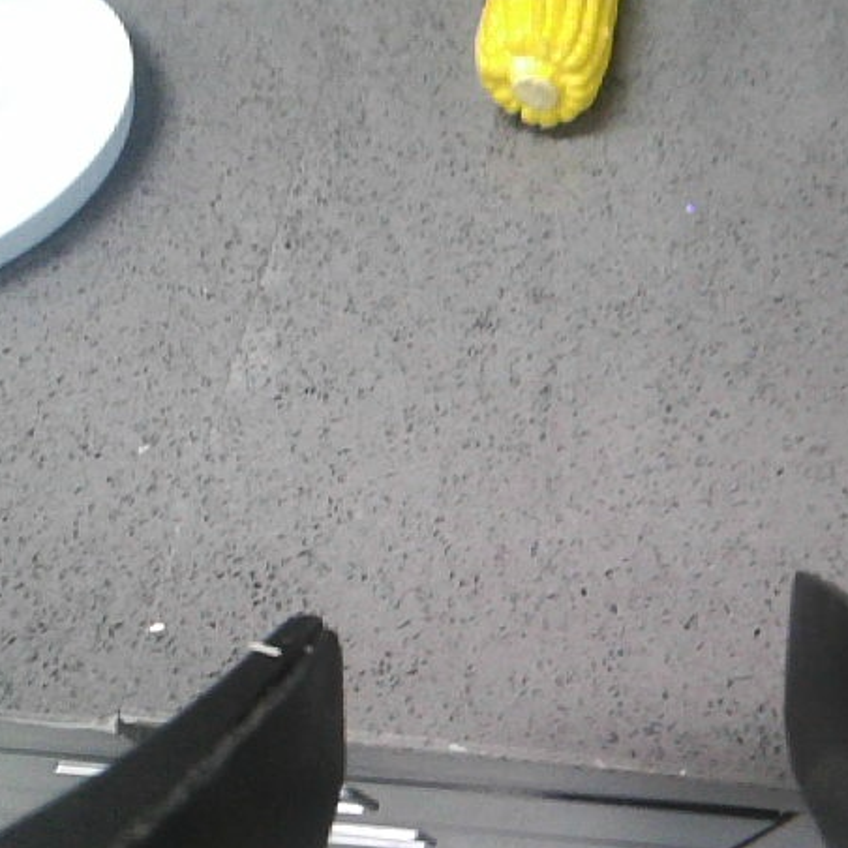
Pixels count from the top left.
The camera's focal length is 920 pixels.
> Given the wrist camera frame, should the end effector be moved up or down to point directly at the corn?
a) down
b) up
b)
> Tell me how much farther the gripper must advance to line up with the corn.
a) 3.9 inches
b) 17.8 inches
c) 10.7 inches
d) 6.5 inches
c)
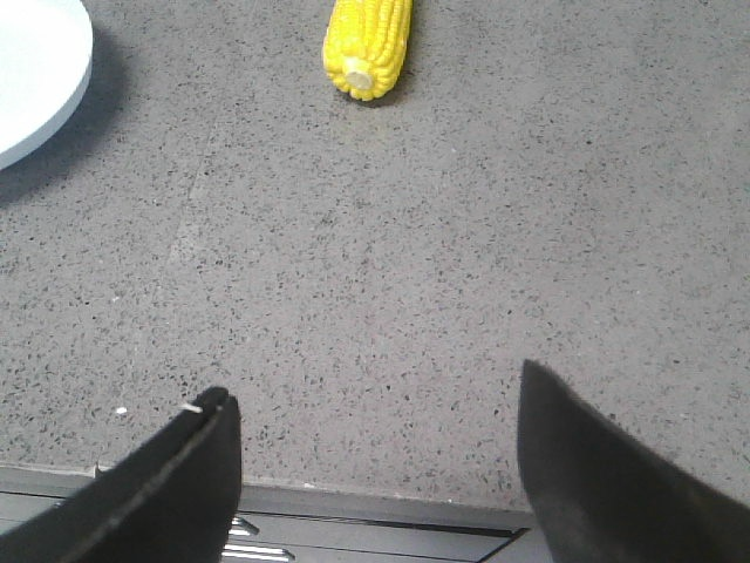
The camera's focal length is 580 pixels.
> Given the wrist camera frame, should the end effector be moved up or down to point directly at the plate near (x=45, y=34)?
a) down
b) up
b)
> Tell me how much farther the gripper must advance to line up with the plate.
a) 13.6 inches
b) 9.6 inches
a)
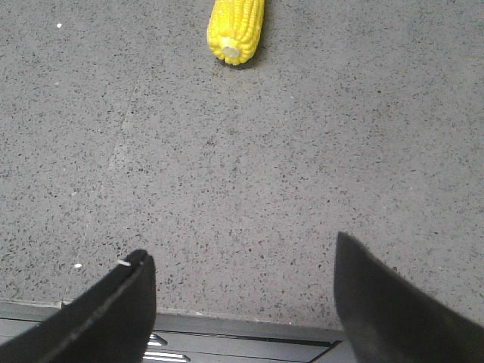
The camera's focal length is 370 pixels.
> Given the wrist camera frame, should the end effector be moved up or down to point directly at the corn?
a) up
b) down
a)
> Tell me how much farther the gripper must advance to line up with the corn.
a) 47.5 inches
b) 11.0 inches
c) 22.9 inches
b)
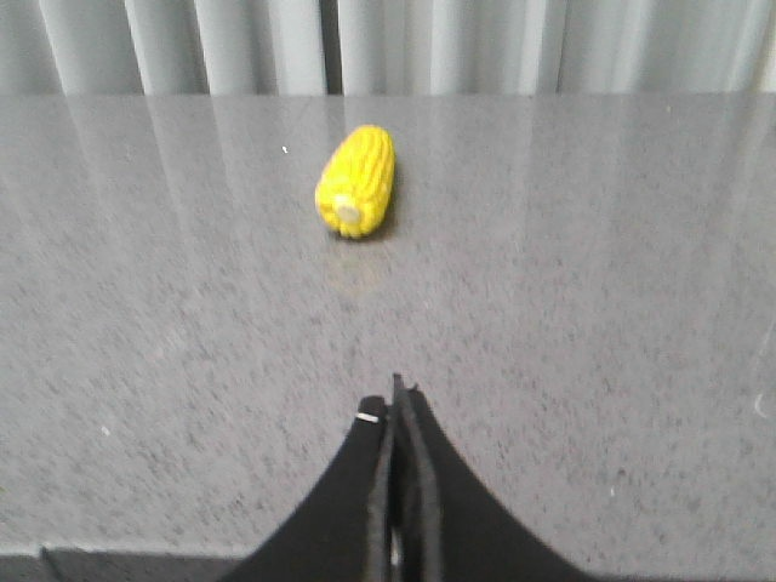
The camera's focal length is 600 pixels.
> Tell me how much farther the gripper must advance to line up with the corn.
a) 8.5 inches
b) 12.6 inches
b)
